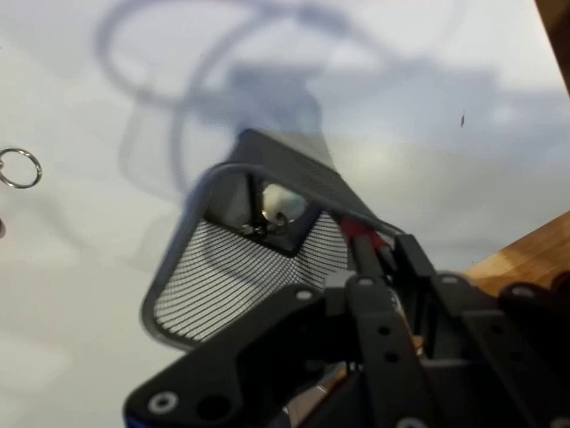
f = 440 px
From where this photo was taken, how far away is the spot at 198,152 (inches)? Roughly is fine. Just the number.
11
How far away from the viewer does the spot at 302,302 sit (inches)? Roughly is fine. Just the number.
5
Please give distance of the spot at 159,144 from the spot at 293,277. In inches, please. Roughly is fine. Just the number.
5
What's the range from the camera to the spot at 29,361 (inches)? Roughly is fine. Just the number.
14
Range to the spot at 293,277 (inches)? Roughly is fine. Just the number.
12
Tell me the distance from the viewpoint to the spot at 114,212. In inches, please. Roughly is fine. Just the number.
12
